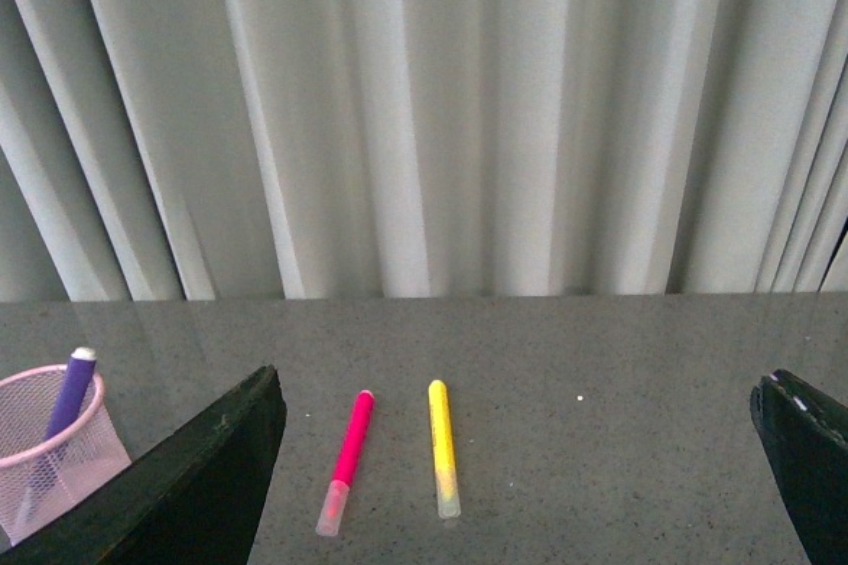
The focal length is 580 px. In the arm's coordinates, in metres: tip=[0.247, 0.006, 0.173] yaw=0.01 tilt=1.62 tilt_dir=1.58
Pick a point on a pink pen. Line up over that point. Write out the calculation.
Pink pen: pixel (341, 480)
Where the gripper would land: below the picture
Offset right in the picture ≈ -0.106 m
Offset up in the picture ≈ 0.228 m
Picture right, in the arm's axes = (cos(yaw), sin(yaw)) = (cos(0.01), sin(0.01)) = (1.000, 0.010)
Picture up, in the arm's axes = (-sin(yaw), cos(yaw)) = (-0.010, 1.000)
Move = offset right × picture right + offset up × picture up = -0.106 × (1.000, 0.010) + 0.228 × (-0.010, 1.000) = (-0.108, 0.227) m
Goal = tip + move = (0.247, 0.006) + (-0.108, 0.227) = (0.139, 0.233) m
Length of the move = √((-0.108)² + 0.227²) = 0.251 m
Lined up before moving (within 0.02 m)? 0.251 ≥ 0.02, so no
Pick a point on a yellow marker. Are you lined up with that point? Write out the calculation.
Yellow marker: pixel (441, 429)
Where the gripper would land: below the picture
Offset right in the picture ≈ -0.033 m
Offset up in the picture ≈ 0.274 m
Picture right, in the arm's axes = (cos(yaw), sin(yaw)) = (cos(0.01), sin(0.01)) = (1.000, 0.010)
Picture up, in the arm's axes = (-sin(yaw), cos(yaw)) = (-0.010, 1.000)
Move = offset right × picture right + offset up × picture up = -0.033 × (1.000, 0.010) + 0.274 × (-0.010, 1.000) = (-0.036, 0.274) m
Goal = tip + move = (0.247, 0.006) + (-0.036, 0.274) = (0.211, 0.280) m
Length of the move = √((-0.036)² + 0.274²) = 0.276 m
Lined up (within 0.02 m)? 0.276 ≥ 0.02, so no
